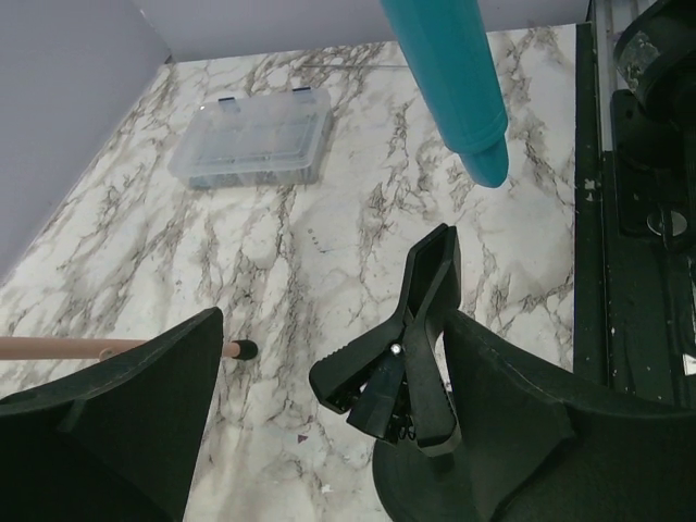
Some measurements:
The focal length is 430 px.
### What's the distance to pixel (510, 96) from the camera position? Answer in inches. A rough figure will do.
21 in

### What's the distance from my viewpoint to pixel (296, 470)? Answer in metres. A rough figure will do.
0.35 m

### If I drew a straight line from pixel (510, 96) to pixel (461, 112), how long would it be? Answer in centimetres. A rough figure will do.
40 cm

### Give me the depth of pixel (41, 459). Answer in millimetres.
62 mm

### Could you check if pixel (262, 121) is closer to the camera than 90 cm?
Yes

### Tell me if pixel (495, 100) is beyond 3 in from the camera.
Yes

